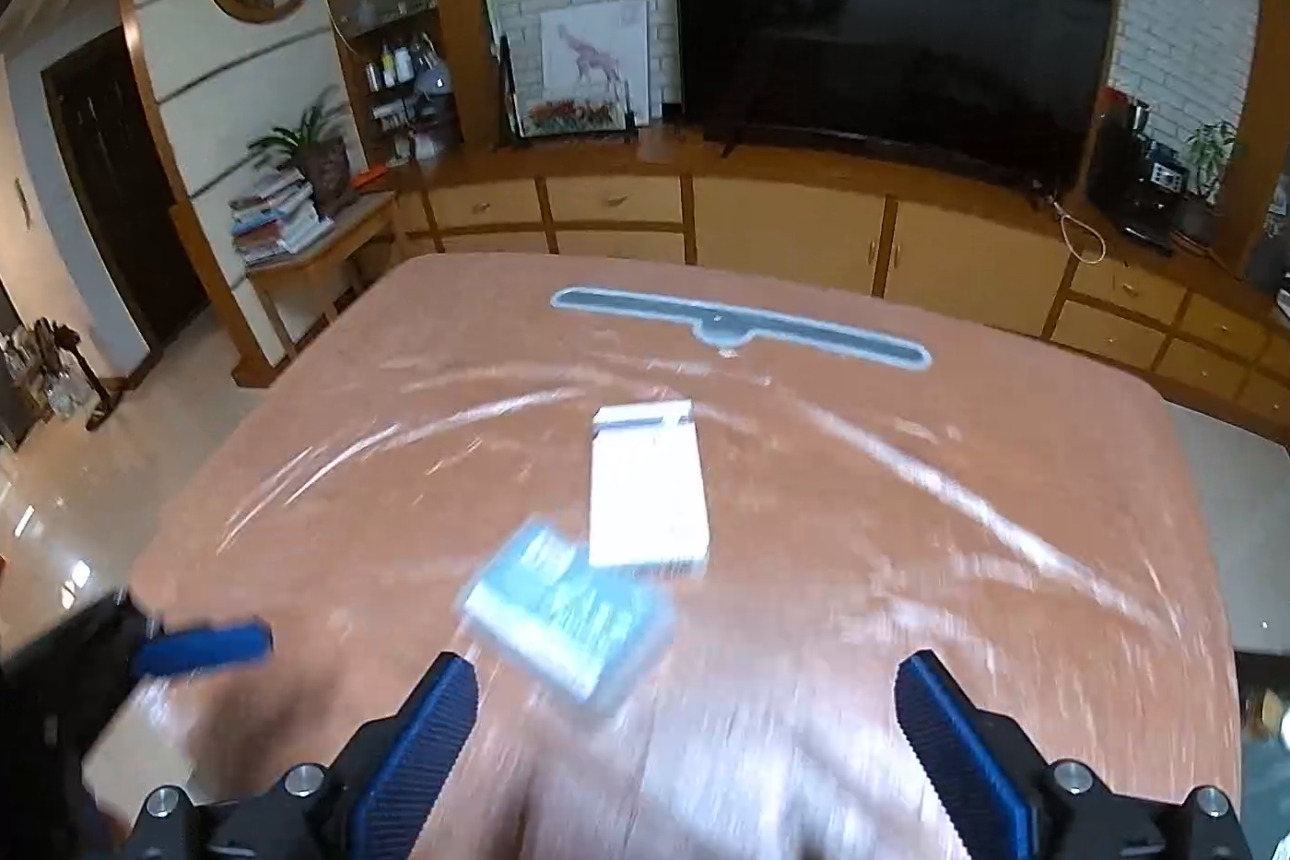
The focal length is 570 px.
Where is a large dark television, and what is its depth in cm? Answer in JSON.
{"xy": [892, 77], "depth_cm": 113.4}
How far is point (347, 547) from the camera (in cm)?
26.5
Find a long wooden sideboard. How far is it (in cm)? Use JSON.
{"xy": [792, 232], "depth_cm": 144.0}
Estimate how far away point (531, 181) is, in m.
1.463
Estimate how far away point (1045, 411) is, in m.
0.309
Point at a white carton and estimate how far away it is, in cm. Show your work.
Location: (648, 487)
Edge pixels: (588, 488), (704, 481)
Size in pixels = √((704 − 588)² + (488 − 481)²) = 116 px
True size ≈ 5.4 cm
Distance = focal length × true size / size in pixels = 570 × 5.4 / 116 = 26.5 cm
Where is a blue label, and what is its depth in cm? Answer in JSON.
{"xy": [570, 619], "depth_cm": 21.1}
